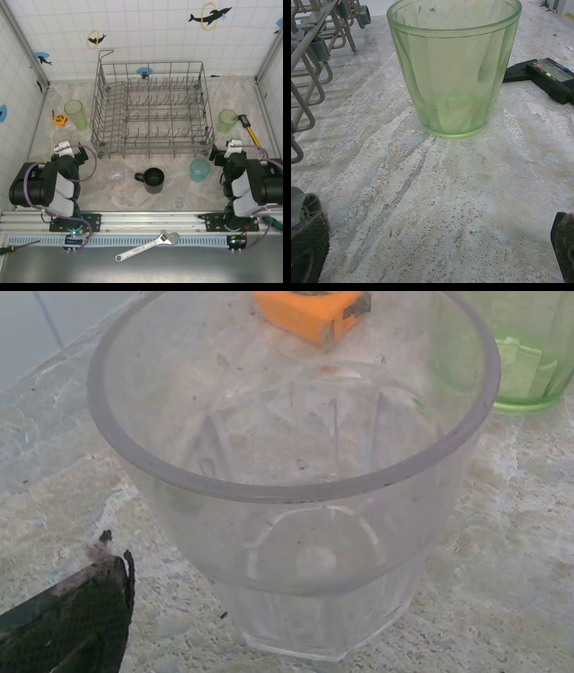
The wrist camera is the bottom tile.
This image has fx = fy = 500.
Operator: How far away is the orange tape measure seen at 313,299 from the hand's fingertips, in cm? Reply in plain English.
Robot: The distance from the fingertips to the orange tape measure seen at 313,299 is 8.0 centimetres.
